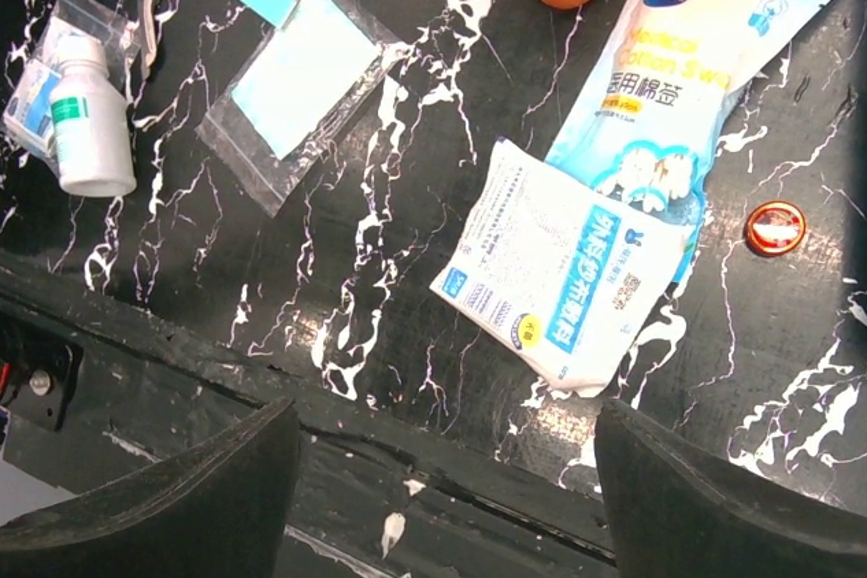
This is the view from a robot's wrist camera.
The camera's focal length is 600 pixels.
**Question:** What is the current distance between the fingertips and the small orange disc at x=777, y=222?
**Answer:** My estimate: 8.7 inches.

**Question:** Fingertips: closer than 2.9 inches to the white packet at x=562, y=266? (yes/no)
**Answer:** no

**Question:** how far is the blue-white packet at x=688, y=51 in front of gripper along the direction its pointing
**Answer:** 7.8 inches more.

**Question:** In which direction and by how much should the end effector translate sideways to align with the blue-white packet at x=688, y=51?
**Answer:** 4.6 inches to the right, roughly.

